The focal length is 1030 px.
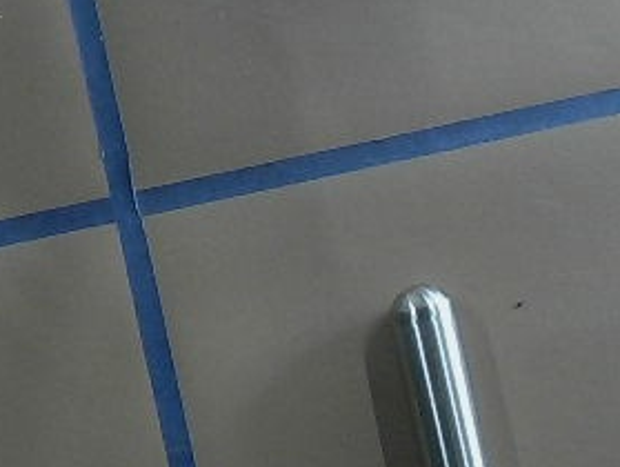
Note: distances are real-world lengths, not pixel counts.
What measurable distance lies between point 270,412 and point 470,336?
0.080m

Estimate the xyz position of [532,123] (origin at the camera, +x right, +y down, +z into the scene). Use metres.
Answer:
(0.083, -0.041, 0.387)

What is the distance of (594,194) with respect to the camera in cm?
38.5

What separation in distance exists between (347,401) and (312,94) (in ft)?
0.377

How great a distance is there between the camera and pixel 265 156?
38.7cm

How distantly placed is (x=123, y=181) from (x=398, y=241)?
0.344 feet

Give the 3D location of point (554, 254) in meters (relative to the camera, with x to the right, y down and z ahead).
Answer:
(0.092, 0.008, 0.384)

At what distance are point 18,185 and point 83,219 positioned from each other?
0.027 metres

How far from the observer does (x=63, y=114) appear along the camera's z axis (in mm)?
388

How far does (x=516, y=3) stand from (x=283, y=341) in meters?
0.153

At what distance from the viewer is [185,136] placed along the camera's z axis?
388 mm

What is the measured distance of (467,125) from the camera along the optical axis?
0.388 meters

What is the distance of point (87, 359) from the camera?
38.4 cm

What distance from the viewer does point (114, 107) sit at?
15.29 inches

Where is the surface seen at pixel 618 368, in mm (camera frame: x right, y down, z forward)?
(116, 50, 382)

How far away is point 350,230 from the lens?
1.265 feet

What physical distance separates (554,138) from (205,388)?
0.160 metres

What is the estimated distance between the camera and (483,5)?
38.9 centimetres
